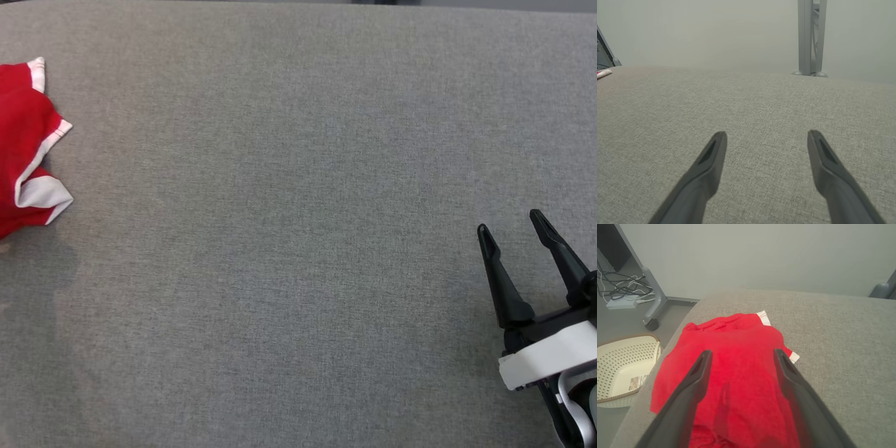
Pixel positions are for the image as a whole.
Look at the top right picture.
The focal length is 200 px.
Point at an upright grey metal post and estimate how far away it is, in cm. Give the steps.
Location: (808, 18)
Edge pixels: (798, 16), (825, 16)
Size in pixels = 825 − 798 = 27 px
Actual size ≈ 7.3 cm
Depth = focal length × actual size ÷ size in pixels = 200 × 7.3 ÷ 27 = 54.1 cm
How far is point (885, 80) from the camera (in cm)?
54.9
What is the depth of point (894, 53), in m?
0.502
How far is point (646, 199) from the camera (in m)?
0.164
